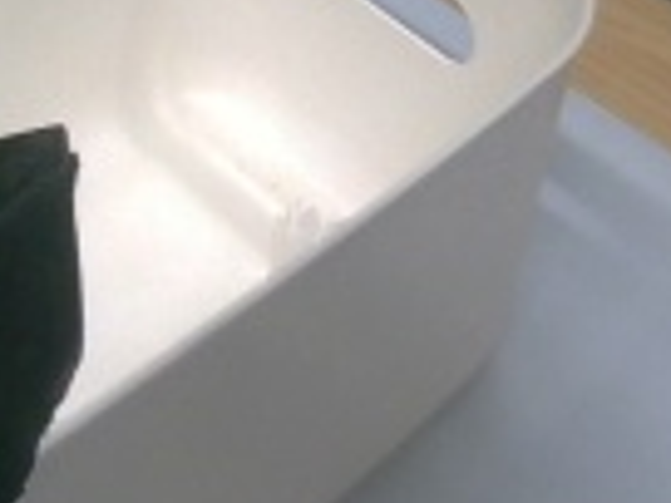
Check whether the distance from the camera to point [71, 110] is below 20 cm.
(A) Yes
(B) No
(B)

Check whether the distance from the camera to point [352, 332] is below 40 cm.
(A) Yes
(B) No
(A)

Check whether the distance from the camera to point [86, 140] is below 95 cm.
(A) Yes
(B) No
(A)

